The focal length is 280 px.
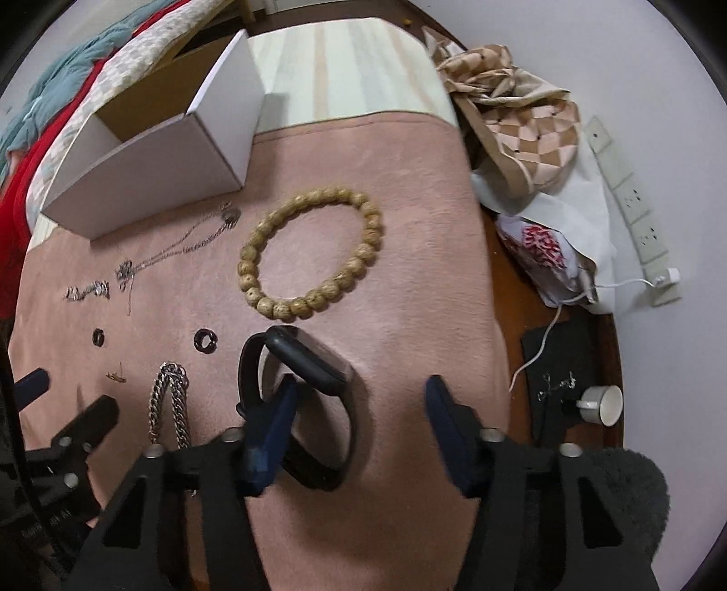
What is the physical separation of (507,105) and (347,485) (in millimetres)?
728

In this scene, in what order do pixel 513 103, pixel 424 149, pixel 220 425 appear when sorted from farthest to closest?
pixel 513 103 → pixel 424 149 → pixel 220 425

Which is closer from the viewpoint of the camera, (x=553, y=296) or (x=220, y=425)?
(x=220, y=425)

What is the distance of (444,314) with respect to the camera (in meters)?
0.135

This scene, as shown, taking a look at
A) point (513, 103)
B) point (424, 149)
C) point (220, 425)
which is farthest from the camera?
point (513, 103)

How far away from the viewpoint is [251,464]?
6.7 cm

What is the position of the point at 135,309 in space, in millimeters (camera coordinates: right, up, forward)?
(-152, 0, 144)

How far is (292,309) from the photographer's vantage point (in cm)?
13.4

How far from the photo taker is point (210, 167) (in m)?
0.132

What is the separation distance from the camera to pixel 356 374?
0.131m

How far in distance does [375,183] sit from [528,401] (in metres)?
0.580

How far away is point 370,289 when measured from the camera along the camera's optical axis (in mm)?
139

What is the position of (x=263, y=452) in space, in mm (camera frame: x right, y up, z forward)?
(-29, -42, 71)

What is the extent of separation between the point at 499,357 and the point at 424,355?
52mm

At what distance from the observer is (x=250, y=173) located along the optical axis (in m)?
0.160

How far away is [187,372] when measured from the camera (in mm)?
134

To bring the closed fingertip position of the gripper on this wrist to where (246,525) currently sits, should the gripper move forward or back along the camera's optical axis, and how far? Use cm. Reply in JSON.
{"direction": "back", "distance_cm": 8.6}

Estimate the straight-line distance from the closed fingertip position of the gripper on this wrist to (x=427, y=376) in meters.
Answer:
0.031

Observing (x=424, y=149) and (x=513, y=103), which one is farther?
(x=513, y=103)

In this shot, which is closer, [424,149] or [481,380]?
[481,380]

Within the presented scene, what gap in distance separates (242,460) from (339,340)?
0.250ft

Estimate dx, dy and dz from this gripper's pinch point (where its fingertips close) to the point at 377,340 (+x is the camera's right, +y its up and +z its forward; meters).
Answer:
(0.007, 0.022, 0.005)

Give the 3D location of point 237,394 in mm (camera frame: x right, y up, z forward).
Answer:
(-64, -44, 130)

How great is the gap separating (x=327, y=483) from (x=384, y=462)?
0.096 ft

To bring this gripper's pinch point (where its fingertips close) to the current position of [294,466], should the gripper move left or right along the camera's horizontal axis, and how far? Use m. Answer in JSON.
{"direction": "left", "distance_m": 0.030}

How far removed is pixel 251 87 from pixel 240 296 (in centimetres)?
15.7

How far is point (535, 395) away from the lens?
50.5cm
